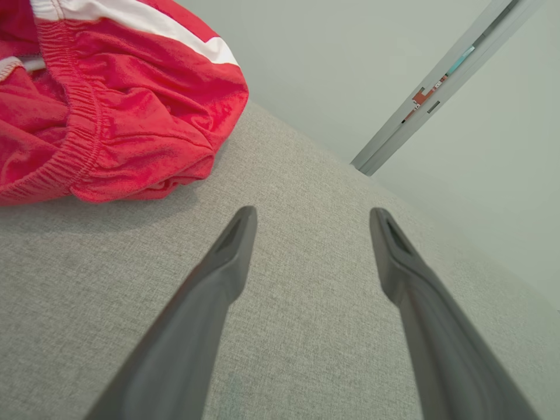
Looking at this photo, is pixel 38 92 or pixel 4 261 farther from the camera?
pixel 38 92

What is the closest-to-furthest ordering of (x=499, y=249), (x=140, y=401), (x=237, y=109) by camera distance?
(x=140, y=401) < (x=237, y=109) < (x=499, y=249)

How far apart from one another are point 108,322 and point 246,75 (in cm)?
66.5

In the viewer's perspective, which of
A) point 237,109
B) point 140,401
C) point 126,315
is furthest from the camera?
point 237,109

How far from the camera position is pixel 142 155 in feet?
0.580

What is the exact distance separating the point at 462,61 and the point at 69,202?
74.1cm

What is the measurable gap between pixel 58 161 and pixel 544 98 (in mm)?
877

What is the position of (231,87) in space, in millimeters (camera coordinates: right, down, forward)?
(-44, -114, 266)

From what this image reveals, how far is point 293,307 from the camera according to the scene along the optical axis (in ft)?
0.751

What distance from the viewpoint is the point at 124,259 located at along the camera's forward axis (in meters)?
0.193

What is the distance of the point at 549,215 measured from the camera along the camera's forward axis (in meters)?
0.760

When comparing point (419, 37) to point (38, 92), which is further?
point (419, 37)

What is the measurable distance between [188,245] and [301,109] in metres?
0.595

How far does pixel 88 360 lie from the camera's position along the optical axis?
0.515 ft

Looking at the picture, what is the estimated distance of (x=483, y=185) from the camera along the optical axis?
2.455 feet

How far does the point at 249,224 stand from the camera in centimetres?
9.7

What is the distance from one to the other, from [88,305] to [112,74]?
15.1 cm

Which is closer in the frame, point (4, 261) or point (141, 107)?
point (4, 261)

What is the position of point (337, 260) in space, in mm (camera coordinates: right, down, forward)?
(58, 51, 285)

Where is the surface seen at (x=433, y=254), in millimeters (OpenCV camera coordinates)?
(222, 64, 397)

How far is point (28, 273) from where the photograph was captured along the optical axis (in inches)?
6.53

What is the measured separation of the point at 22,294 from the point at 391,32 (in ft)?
2.328

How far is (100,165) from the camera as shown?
0.168 meters
